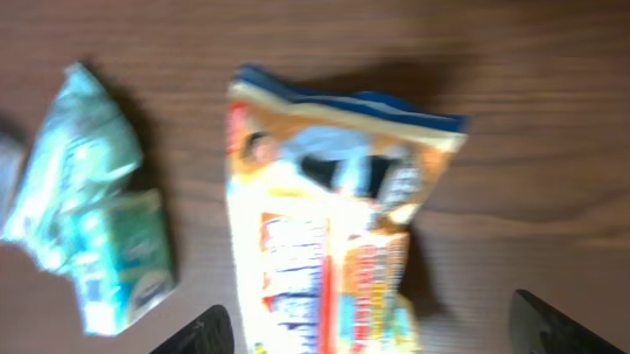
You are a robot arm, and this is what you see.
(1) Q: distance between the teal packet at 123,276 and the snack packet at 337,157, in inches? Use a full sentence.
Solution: In the real scene, the teal packet at 123,276 and the snack packet at 337,157 are separated by 5.9 inches, point to point.
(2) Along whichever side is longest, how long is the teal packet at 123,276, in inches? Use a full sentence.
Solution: The longest visible dimension of the teal packet at 123,276 is 3.0 inches.
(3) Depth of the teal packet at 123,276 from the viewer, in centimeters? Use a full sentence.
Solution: The teal packet at 123,276 is at a depth of 21.7 centimeters.
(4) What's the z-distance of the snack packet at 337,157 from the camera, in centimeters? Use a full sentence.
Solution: Along the camera's viewing axis, the snack packet at 337,157 is 17.2 centimeters out.
